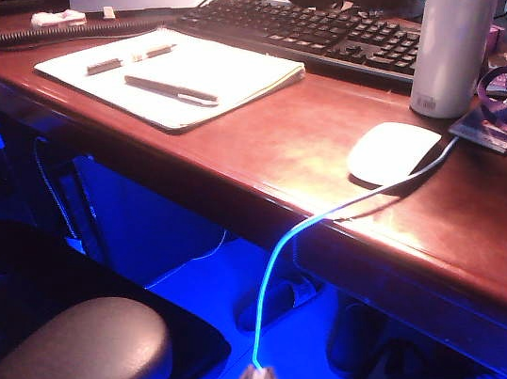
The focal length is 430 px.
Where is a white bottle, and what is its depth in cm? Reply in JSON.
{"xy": [461, 1], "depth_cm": 39.8}
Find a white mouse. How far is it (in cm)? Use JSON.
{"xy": [390, 150], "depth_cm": 38.7}
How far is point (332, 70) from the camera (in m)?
0.583
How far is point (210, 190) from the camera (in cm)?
39.2
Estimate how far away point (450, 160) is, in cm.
39.5
